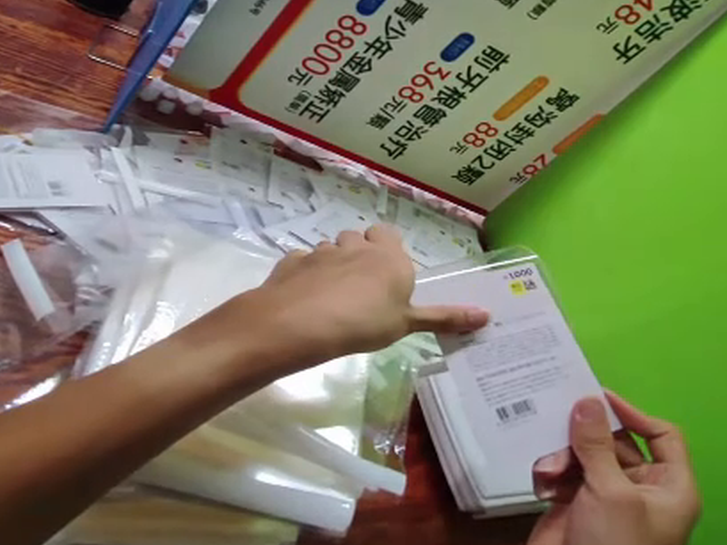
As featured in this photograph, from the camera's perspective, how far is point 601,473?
0.31 metres

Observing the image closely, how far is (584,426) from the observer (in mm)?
335

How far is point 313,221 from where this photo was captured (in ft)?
1.98

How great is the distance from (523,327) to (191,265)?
216 mm

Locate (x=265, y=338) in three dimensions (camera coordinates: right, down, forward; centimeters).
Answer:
(-3.6, 3.1, 22.8)

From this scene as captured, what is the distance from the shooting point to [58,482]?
203mm

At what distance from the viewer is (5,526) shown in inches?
7.96

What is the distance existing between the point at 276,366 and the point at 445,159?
2.106ft

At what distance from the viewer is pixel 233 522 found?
13.35 inches

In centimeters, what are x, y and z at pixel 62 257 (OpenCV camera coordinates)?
(-21.1, -1.6, 42.0)

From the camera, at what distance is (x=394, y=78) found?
26.37 inches

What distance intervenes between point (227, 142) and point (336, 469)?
52.0 centimetres

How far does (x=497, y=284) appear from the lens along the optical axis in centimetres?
36.1

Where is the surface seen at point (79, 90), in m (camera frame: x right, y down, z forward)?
(-0.313, -0.265, 0.603)

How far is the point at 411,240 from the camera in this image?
0.69 meters
